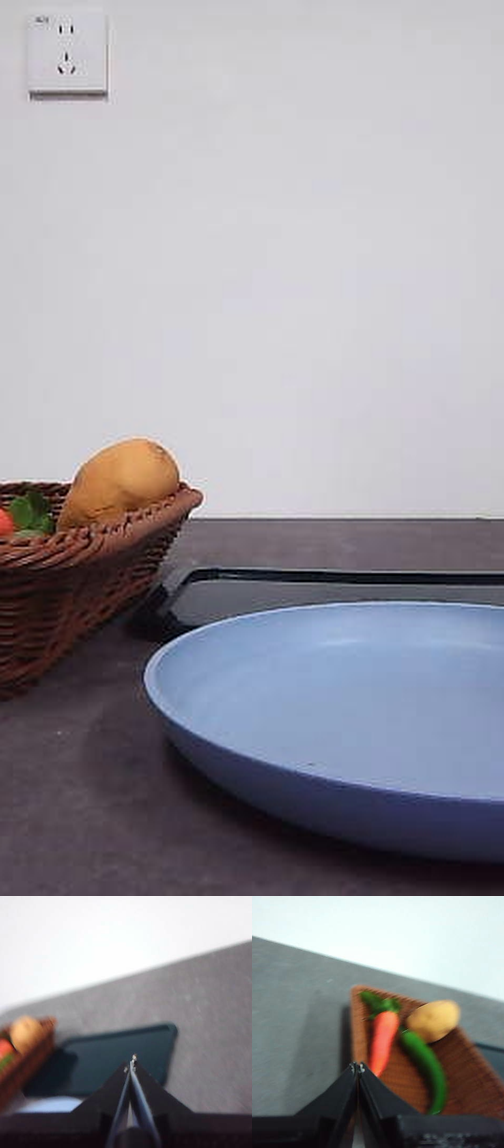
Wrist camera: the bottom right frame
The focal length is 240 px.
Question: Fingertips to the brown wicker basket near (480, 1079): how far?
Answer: 26.4 centimeters

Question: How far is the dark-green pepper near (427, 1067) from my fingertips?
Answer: 24.2 centimeters

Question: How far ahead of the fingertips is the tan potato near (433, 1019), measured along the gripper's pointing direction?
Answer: 26.5 centimeters

